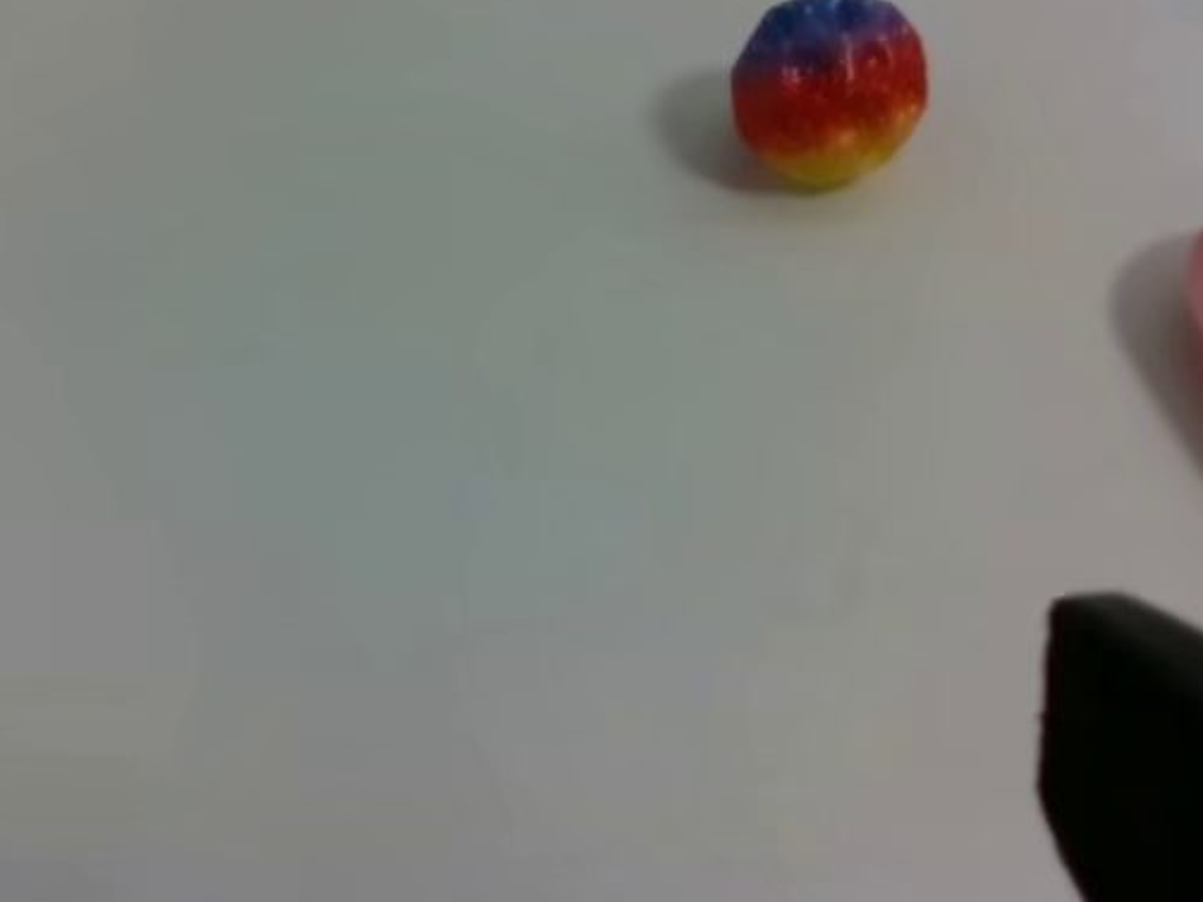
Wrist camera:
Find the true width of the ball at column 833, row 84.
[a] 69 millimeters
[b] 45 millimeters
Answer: [a]
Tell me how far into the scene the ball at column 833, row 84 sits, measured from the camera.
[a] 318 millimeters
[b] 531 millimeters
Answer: [b]
